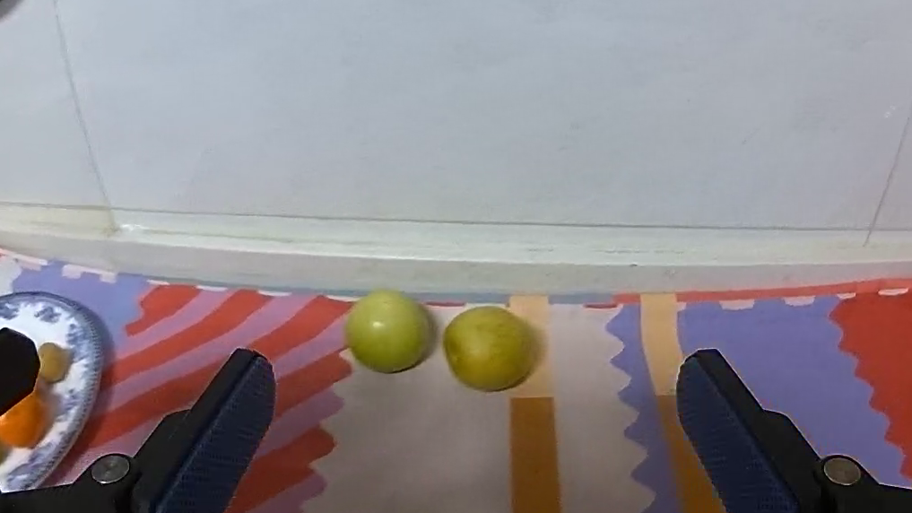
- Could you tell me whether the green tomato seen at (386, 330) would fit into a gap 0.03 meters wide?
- Nope
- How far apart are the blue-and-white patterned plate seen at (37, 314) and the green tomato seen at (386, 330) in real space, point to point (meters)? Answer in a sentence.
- A string stretched from the blue-and-white patterned plate seen at (37, 314) to the green tomato seen at (386, 330) would measure 0.293 meters.
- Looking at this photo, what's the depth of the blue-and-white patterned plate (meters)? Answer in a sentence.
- The photo places the blue-and-white patterned plate at a depth of 0.325 meters.
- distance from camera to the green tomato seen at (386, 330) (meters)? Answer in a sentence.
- Looking through the camera, the green tomato seen at (386, 330) is about 0.307 meters away.
